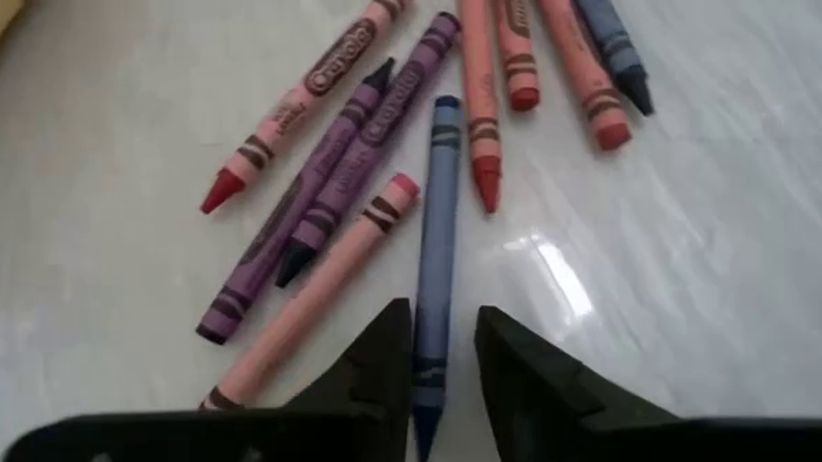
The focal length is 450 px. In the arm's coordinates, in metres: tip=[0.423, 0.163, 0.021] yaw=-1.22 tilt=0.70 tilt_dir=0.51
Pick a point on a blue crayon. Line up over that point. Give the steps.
Blue crayon: at (437, 261)
Where the gripper would land: (455, 325)
Offset right in the image ~ -0.004 m
Offset up in the image ~ 0.015 m
Image right, in the arm's axes = (cos(yaw), sin(yaw)) = (cos(-1.22), sin(-1.22)) = (0.344, -0.939)
Image up, in the arm's axes = (-sin(yaw), cos(yaw)) = (0.939, 0.344)
Move = offset right * image right + offset up * image up = -0.004 * (0.344, -0.939) + 0.015 * (0.939, 0.344) = (0.013, 0.009) m
Target = tip + move = (0.423, 0.163) + (0.013, 0.009) = (0.436, 0.172) m
Distance to move = sqrt(0.013**2 + 0.009**2) = 0.016 m
Lined up to begin with (within 0.02 m)? 0.016 < 0.02, so yes
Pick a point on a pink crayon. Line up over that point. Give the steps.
Pink crayon: at (314, 297)
Where the gripper would land: (455, 325)
Offset right in the image ~ -0.034 m
Offset up in the image ~ 0.006 m
Image right, in the arm's axes = (cos(yaw), sin(yaw)) = (cos(-1.22), sin(-1.22)) = (0.344, -0.939)
Image up, in the arm's axes = (-sin(yaw), cos(yaw)) = (0.939, 0.344)
Move = offset right * image right + offset up * image up = -0.034 * (0.344, -0.939) + 0.006 * (0.939, 0.344) = (-0.006, 0.034) m
Target = tip + move = (0.423, 0.163) + (-0.006, 0.034) = (0.417, 0.197) m
Distance to move = sqrt((-0.006)**2 + 0.034**2) = 0.035 m
Lined up to begin with (within 0.02 m)? 0.035 >= 0.02, so no
